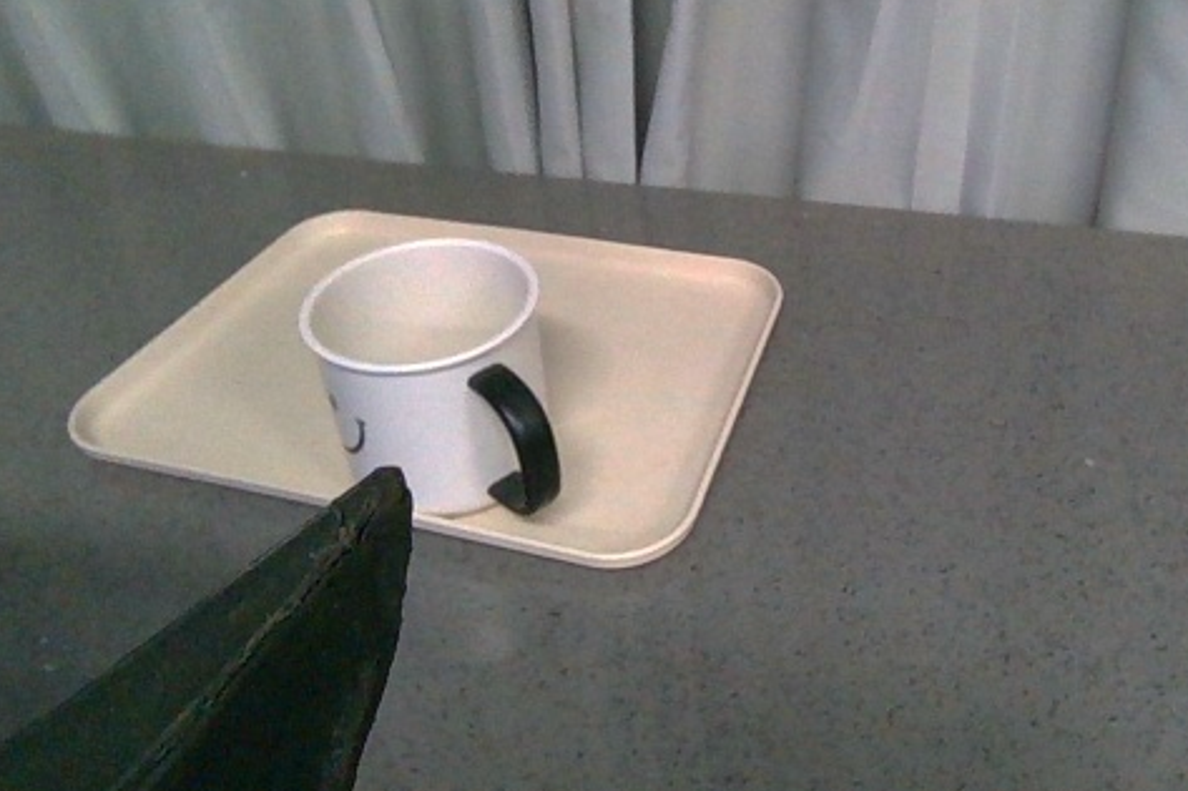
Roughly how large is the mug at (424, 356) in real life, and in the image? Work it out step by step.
Physical size ≈ 11.9 cm
Edges: (412, 241), (442, 513)
Size in the image = sqrt((442 - 412)^2 + (513 - 241)^2) = 274 px
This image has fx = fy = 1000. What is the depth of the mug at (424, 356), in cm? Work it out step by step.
Depth = focal length * physical size / size in the image = 1000 * 11.9 / 274 = 43.4 cm
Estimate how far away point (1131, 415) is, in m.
0.468
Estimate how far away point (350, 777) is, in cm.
8.7
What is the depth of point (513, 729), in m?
0.336
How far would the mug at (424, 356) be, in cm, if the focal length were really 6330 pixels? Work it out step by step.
Depth = focal length * physical size / size in the image = 6330 * 11.9 / 274 = 274.9 cm
